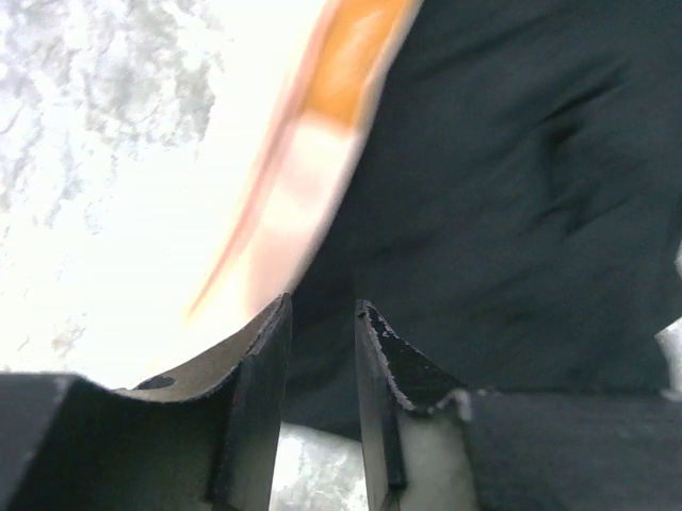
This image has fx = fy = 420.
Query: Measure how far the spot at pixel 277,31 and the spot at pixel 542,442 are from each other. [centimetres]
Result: approximately 15.2 centimetres
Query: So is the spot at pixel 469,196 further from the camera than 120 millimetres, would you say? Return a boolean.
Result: true
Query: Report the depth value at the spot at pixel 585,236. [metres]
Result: approximately 0.174 metres
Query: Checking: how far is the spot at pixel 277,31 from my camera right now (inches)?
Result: approximately 5.7 inches
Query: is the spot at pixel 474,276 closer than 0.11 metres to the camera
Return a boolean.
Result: false
